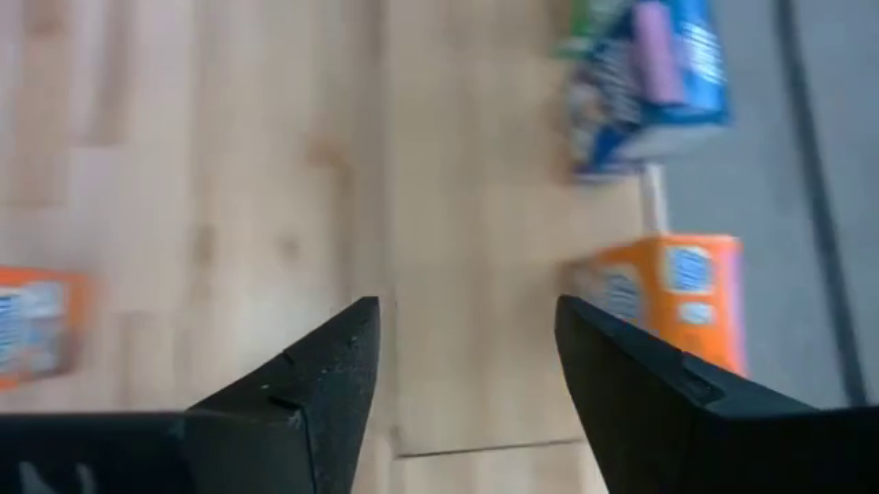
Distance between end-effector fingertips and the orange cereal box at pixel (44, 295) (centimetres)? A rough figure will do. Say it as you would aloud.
thirty-two centimetres
